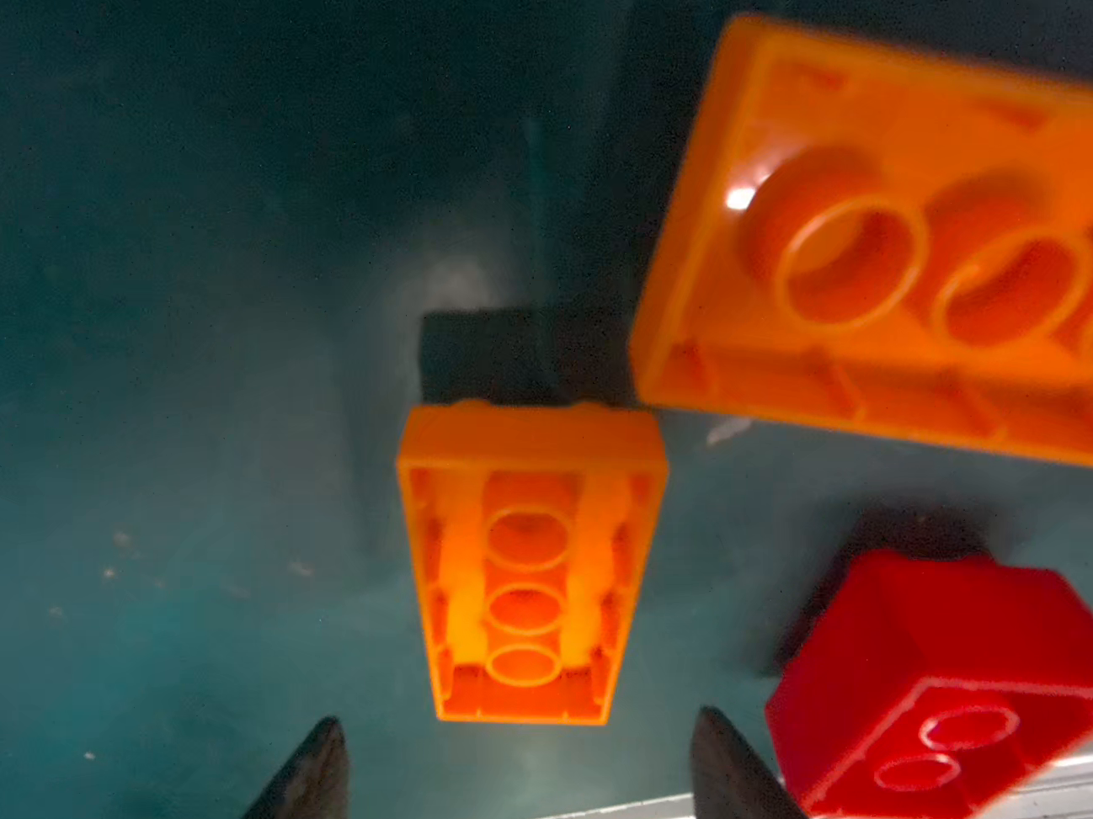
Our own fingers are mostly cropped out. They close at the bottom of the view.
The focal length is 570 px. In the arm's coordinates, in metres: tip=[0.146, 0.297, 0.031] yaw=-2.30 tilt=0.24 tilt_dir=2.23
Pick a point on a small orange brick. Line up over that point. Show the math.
Small orange brick: at (526, 568)
Where the gripper would land: (505, 722)
Gap right in the image ≈ 0.002 m
Gap up in the image ≈ 0.038 m
Image right, in the arm's axes = (cos(yaw), sin(yaw)) = (cos(-2.30), sin(-2.30)) = (-0.666, -0.746)
Image up, in the arm's axes = (-sin(yaw), cos(yaw)) = (0.746, -0.666)
Move = gap right × image right + gap up × image up = 0.002 × (-0.666, -0.746) + 0.038 × (0.746, -0.666) = (0.027, -0.027) m
New position = tip + move = (0.146, 0.297) + (0.027, -0.027) = (0.173, 0.270) m
Distance to move = √(0.027² + (-0.027)²) = 0.038 m
Already lined up (within 0.02 m)? 0.038 ≥ 0.02, so no
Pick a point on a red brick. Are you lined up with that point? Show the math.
Red brick: at (947, 690)
Where the gripper would land: (505, 722)
Gap right in the image ≈ 0.066 m
Gap up in the image ≈ 0.019 m
Image right, in the arm's axes = (cos(yaw), sin(yaw)) = (cos(-2.30), sin(-2.30)) = (-0.666, -0.746)
Image up, in the arm's axes = (-sin(yaw), cos(yaw)) = (0.746, -0.666)
Move = gap right × image right + gap up × image up = 0.066 × (-0.666, -0.746) + 0.019 × (0.746, -0.666) = (-0.030, -0.062) m
New position = tip + move = (0.146, 0.297) + (-0.030, -0.062) = (0.116, 0.235) m
Distance to move = √((-0.030)² + (-0.062)²) = 0.069 m
Lined up (within 0.02 m)? 0.069 ≥ 0.02, so no
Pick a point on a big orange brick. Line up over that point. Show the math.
Big orange brick: at (964, 252)
Where the gripper would land: (505, 722)
Gap right in the image ≈ 0.043 m
Gap up in the image ≈ 0.078 m
Image right, in the arm's axes = (cos(yaw), sin(yaw)) = (cos(-2.30), sin(-2.30)) = (-0.666, -0.746)
Image up, in the arm's axes = (-sin(yaw), cos(yaw)) = (0.746, -0.666)
Move = gap right × image right + gap up × image up = 0.043 × (-0.666, -0.746) + 0.078 × (0.746, -0.666) = (0.030, -0.084) m
New position = tip + move = (0.146, 0.297) + (0.030, -0.084) = (0.176, 0.213) m
Distance to move = √(0.030² + (-0.084)²) = 0.089 m
Already lined up (within 0.02 m)? 0.089 ≥ 0.02, so no
